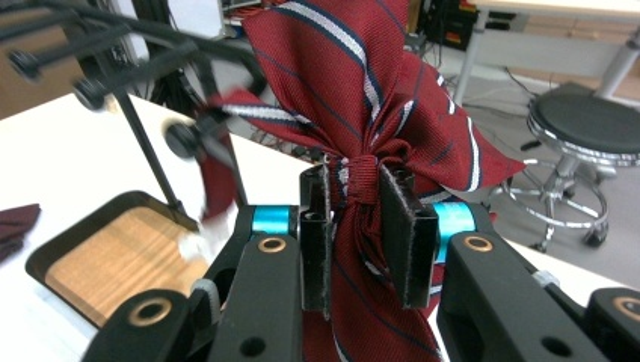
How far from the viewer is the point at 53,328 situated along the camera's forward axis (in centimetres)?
23.4

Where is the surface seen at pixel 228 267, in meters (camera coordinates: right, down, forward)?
(-0.019, 0.019, 0.070)

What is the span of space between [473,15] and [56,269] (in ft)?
8.628

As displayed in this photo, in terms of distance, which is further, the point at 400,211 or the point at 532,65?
the point at 532,65

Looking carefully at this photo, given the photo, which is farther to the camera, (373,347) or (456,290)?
(373,347)

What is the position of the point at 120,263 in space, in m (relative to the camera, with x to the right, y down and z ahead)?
(-0.162, 0.067, 0.264)

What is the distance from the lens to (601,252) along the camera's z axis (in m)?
1.052

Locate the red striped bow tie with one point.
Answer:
(355, 91)

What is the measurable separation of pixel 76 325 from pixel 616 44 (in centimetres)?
186.2

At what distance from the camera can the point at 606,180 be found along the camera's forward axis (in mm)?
1305

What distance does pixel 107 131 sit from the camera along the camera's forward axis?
42.1 cm

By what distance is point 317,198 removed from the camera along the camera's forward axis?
8.6cm

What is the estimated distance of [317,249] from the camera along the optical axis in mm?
76

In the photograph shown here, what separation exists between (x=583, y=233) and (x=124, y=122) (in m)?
1.364

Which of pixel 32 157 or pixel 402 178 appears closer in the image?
pixel 402 178

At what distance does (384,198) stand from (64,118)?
20.39 inches

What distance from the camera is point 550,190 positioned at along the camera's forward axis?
1.075 m

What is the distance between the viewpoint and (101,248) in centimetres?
27.4
